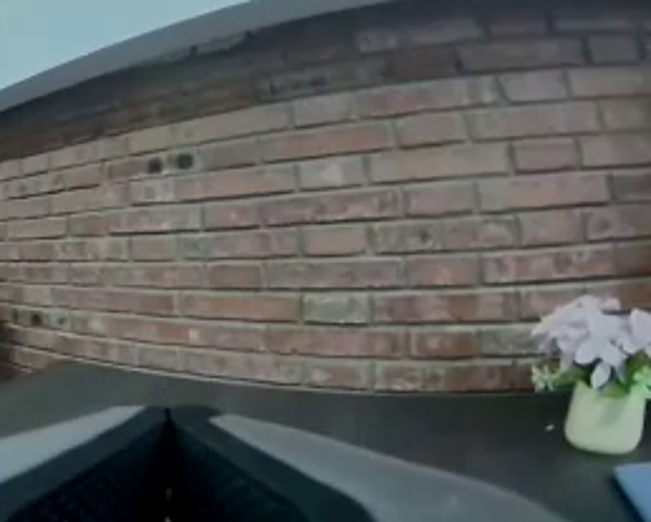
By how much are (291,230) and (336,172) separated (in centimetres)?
13.1

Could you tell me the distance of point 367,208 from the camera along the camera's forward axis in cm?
68.3

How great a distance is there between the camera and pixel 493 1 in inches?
24.85

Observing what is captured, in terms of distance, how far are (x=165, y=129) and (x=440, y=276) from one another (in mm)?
594

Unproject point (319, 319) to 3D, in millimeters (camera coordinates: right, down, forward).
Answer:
(-9, 103, 705)

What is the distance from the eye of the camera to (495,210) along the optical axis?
2.171 feet

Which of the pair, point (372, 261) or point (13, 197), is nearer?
point (372, 261)

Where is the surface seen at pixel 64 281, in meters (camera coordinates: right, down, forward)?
(-0.607, 0.064, 0.764)

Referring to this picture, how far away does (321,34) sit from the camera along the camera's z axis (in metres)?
0.667

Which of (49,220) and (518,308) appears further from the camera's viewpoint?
(49,220)

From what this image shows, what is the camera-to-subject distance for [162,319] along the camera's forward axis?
29.04 inches

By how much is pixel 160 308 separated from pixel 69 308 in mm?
262

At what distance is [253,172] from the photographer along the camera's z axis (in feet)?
2.294

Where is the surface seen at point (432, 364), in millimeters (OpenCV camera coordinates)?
(187, 175, 688)

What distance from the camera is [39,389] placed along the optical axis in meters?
0.571

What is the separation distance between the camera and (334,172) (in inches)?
26.95

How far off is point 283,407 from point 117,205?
0.536m

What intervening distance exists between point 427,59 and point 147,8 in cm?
51.9

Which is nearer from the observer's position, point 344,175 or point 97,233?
point 344,175

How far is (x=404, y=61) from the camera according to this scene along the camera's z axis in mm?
658

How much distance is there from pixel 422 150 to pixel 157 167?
0.511 meters
